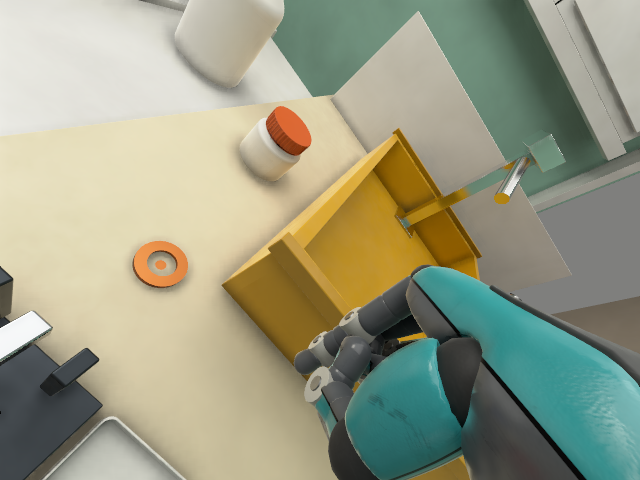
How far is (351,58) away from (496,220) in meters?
1.392

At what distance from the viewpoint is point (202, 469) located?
12.71 inches

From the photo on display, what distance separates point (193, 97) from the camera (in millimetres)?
636

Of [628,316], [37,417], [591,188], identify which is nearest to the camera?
[37,417]

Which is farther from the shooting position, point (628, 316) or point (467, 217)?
point (628, 316)

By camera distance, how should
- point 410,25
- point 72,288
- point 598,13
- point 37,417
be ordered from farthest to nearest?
1. point 598,13
2. point 410,25
3. point 72,288
4. point 37,417

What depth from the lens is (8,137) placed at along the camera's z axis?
0.324 meters

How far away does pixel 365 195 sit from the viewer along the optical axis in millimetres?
966

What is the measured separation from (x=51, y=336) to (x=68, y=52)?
19.37 inches

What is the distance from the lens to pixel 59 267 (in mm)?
307

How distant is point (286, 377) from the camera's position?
45.5 cm

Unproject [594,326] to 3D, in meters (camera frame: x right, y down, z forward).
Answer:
(2.088, 0.658, 2.021)

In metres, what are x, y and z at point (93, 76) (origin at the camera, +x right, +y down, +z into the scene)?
(-0.408, -0.294, 0.478)

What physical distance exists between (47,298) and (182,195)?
22.8 centimetres

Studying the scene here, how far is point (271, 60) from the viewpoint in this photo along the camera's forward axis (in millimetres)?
1019

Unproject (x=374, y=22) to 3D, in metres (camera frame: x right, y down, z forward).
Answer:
(0.334, -1.333, 1.627)

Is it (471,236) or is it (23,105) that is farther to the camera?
(471,236)

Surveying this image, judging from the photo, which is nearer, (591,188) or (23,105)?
(23,105)

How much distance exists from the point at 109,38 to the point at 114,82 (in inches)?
4.69

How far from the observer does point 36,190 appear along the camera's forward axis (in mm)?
322

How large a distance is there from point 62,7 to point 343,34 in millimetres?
1645

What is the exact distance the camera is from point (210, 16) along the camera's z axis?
0.591 m

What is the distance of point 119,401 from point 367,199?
84.2 cm
